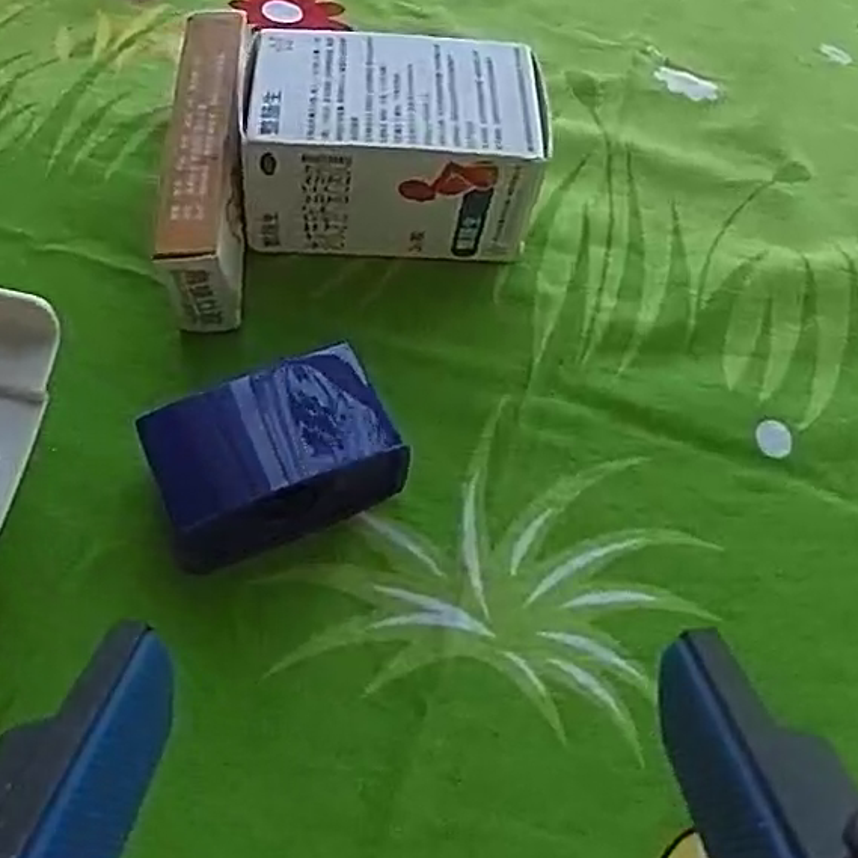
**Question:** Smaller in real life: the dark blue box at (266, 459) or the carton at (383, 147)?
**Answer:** the dark blue box

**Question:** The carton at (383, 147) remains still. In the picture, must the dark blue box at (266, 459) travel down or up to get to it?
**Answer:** up

